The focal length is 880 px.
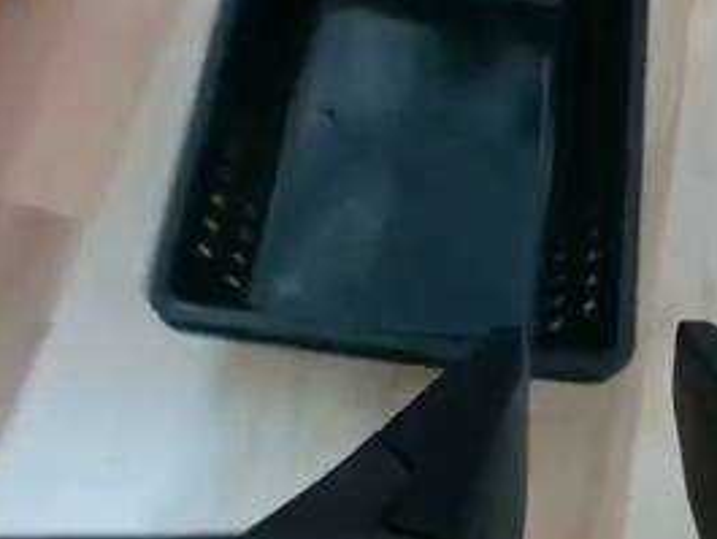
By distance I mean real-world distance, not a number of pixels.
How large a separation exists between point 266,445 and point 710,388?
0.188 meters

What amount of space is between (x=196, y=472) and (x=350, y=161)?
0.101 metres

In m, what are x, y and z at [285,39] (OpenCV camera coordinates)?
(-0.021, -0.071, 0.274)

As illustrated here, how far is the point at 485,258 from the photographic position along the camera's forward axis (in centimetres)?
27.1

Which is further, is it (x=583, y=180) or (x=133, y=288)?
(x=133, y=288)

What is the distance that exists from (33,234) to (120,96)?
0.050m

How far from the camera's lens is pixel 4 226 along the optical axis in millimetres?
278

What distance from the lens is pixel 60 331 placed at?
0.269 meters

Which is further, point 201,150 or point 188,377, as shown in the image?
point 188,377

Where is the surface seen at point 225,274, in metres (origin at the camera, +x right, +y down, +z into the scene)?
(-0.033, 0.001, 0.242)

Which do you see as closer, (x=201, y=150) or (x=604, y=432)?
(x=201, y=150)

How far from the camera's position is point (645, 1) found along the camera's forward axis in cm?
23.4

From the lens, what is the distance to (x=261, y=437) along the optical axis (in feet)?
0.855

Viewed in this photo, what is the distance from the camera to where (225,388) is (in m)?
0.264

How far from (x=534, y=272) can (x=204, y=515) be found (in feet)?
0.383

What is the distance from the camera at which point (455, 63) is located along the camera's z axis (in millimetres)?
290

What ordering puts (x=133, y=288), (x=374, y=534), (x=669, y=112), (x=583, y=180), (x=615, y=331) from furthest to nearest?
(x=669, y=112), (x=133, y=288), (x=583, y=180), (x=615, y=331), (x=374, y=534)

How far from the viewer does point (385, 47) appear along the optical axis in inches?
11.47

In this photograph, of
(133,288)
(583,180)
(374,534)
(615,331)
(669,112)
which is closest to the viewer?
(374,534)

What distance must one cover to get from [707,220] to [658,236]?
0.063ft

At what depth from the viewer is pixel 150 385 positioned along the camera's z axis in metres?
0.264

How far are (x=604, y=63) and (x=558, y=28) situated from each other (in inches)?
1.83

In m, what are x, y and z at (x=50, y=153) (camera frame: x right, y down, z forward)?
(-0.091, -0.036, 0.285)
